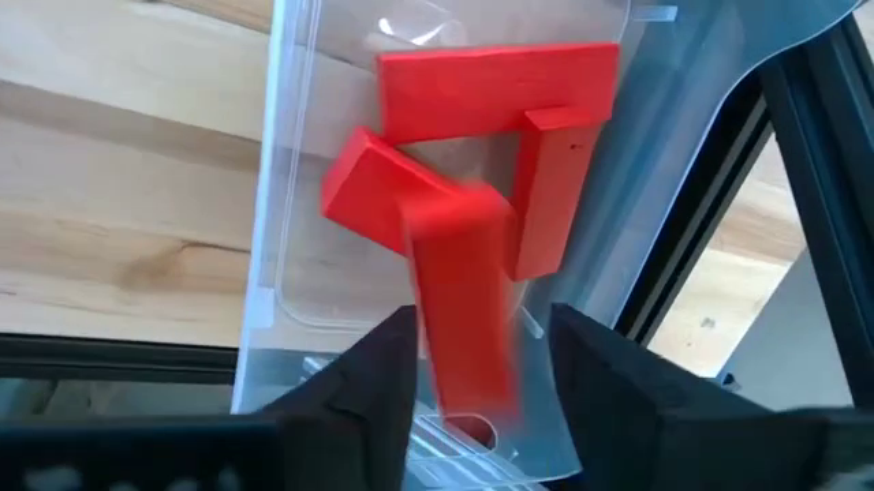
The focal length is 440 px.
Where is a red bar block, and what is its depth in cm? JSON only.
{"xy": [556, 147], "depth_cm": 16.3}
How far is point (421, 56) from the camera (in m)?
0.144
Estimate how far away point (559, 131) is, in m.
0.160
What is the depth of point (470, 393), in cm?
16.3
